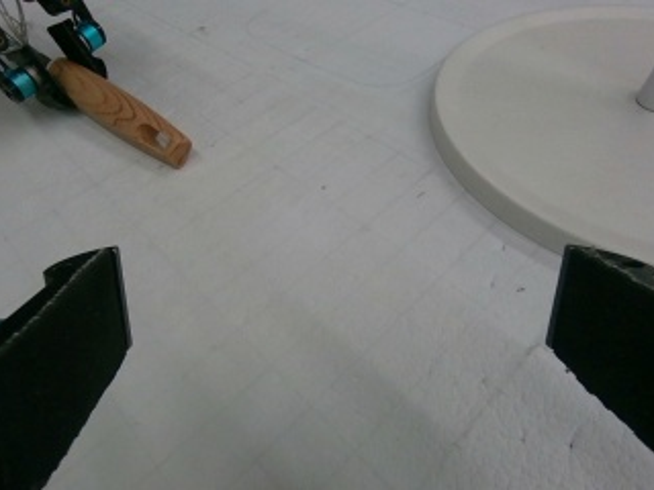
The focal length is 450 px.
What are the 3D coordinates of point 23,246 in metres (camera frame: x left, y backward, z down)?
(0.139, -0.191, 0.000)

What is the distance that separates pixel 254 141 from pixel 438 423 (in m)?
0.16

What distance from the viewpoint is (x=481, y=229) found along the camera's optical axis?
191 mm

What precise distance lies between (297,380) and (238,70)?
0.690 ft

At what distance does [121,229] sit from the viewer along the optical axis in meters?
0.20

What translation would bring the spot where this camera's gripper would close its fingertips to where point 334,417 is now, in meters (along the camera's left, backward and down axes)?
(-0.003, -0.030, 0.049)

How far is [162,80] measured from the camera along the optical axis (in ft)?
0.91

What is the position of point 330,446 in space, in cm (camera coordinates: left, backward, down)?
(-0.1, -13.7, 6.2)

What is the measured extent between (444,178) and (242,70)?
0.499ft

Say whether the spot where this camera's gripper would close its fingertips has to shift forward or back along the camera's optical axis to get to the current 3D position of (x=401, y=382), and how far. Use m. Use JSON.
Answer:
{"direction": "forward", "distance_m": 0.037}

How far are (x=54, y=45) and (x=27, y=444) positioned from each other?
0.35 metres

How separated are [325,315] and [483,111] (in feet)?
0.44

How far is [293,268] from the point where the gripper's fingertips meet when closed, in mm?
69

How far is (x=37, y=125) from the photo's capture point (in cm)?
25.1

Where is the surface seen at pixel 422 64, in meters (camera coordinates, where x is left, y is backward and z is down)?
(-0.057, -0.276, -0.110)

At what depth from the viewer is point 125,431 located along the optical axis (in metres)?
0.14

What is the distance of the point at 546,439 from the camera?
0.454ft

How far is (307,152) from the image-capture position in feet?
0.74

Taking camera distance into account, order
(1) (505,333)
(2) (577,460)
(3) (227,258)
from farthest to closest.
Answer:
(3) (227,258) > (1) (505,333) > (2) (577,460)

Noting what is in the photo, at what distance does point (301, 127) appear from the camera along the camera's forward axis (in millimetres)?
240

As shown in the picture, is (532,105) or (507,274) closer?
(507,274)

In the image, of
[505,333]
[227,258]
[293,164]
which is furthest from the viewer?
[293,164]

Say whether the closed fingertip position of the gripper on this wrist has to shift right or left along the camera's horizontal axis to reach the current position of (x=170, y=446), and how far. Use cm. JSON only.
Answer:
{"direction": "left", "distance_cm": 4.9}

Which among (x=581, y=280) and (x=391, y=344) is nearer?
(x=581, y=280)

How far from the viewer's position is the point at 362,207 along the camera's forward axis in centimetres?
20.1

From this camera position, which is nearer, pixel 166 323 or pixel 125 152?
pixel 166 323

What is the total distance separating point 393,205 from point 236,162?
82mm
